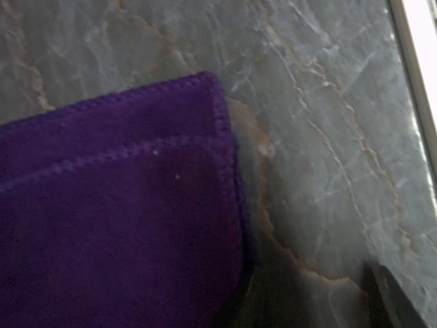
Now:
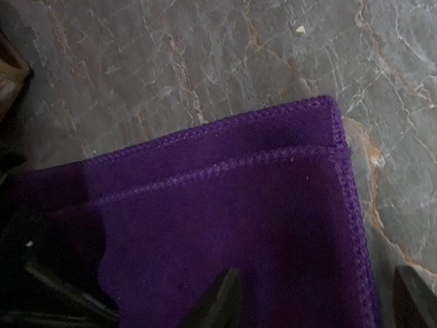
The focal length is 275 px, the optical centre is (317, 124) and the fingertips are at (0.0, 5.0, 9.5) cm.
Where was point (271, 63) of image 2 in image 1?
[138, 32]
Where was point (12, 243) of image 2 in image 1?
out of view
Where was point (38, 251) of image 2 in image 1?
out of view
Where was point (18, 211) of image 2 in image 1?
out of view
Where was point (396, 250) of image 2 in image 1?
[289, 256]
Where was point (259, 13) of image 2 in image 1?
out of view
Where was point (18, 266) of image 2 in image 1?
out of view
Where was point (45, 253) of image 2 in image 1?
out of view
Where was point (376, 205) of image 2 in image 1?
[265, 203]
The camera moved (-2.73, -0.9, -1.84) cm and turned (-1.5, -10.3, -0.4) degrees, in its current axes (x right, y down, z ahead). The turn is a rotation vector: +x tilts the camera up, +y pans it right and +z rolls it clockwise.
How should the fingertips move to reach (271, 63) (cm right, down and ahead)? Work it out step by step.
In image 1: (138, 32)
Lens distortion: small
Corrected for the turn = (138, 32) rotated by (1.5, 10.3, 0.4) degrees = (201, 32)
Parallax in x = 201 - 271 = -70 px
Pixels from centre = 201 - 317 = -116 px
Depth = (focal length * move right - pixels from centre * move ahead) / parallax = (275 * (-2.73) - (-116) * (-1.84)) / (-70) = (-750.75 - 213.44) / (-70) = -964.19 / (-70) = 13.8 cm
Right of the camera ~ -2.3 cm
Down from the camera ~ -2.8 cm
From the fingertips = (right, down, depth) - fingertips = (-2.3, -2.8, 13.8) - (0.0, 5.0, 9.5) = (-2.3, -7.8, 4.3) cm
Would closing now pinch that exact spot? no
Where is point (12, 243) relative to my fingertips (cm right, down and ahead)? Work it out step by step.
In image 1: out of view, so can't triangulate
Depth by eye ~ 10.6 cm
Right of the camera ~ -11.9 cm
Down from the camera ~ 4.3 cm
From the fingertips = (right, down, depth) - fingertips = (-11.9, 4.3, 10.6) - (0.0, 5.0, 9.5) = (-11.9, -0.7, 1.1) cm
Would closing now pinch that exact spot? no
